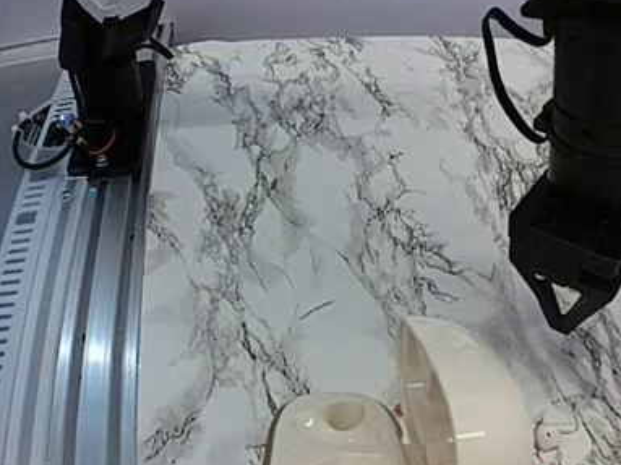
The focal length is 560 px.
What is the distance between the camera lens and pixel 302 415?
0.09 m

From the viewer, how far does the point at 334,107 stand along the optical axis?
0.56 metres

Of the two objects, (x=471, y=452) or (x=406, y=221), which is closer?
(x=471, y=452)

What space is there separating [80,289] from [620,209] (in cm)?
35.6

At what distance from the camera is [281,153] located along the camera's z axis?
501 millimetres

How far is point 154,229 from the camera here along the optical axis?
1.408 feet

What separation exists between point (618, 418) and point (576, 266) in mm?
139

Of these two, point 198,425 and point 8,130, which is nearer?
point 198,425

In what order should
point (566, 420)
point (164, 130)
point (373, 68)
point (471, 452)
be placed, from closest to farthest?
point (471, 452) → point (566, 420) → point (164, 130) → point (373, 68)

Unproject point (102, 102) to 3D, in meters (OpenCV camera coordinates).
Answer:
(-0.196, -0.123, 0.494)

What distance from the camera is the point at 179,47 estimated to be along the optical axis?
0.65m

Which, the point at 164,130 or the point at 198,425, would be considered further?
the point at 164,130

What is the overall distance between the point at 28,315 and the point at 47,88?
0.33 metres

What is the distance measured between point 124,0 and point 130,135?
13.8cm

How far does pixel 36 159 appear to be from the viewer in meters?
0.49

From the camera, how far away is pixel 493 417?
6.4cm

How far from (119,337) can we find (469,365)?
32.7 centimetres

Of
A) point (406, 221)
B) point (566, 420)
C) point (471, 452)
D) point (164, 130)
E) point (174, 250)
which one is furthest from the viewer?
point (164, 130)

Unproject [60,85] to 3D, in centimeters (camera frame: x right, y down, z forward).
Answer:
(-29.0, -17.3, 59.0)

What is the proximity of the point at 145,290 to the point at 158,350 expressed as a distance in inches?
2.08

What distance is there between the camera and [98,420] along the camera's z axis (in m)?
0.31

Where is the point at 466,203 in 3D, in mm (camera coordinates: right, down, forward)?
(132, -25, 462)

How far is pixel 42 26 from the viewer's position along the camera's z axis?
65.8 cm
